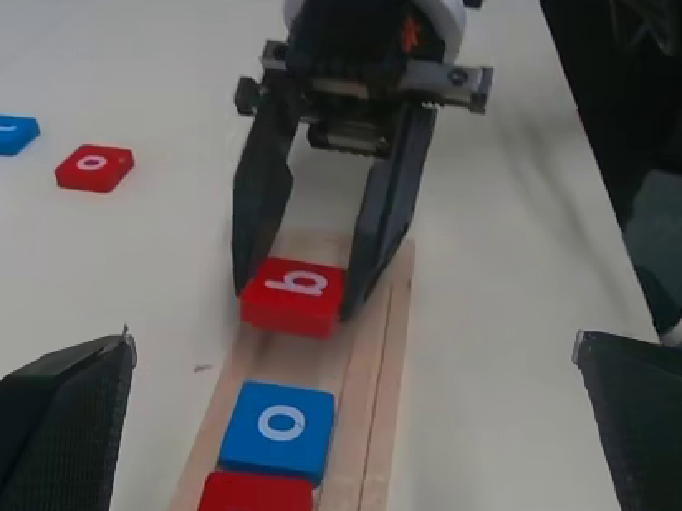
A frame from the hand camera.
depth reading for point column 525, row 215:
30.4 cm
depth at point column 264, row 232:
22.3 cm
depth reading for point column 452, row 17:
23.2 cm
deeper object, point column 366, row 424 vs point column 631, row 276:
point column 631, row 276
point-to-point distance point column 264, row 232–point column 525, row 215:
13.7 cm
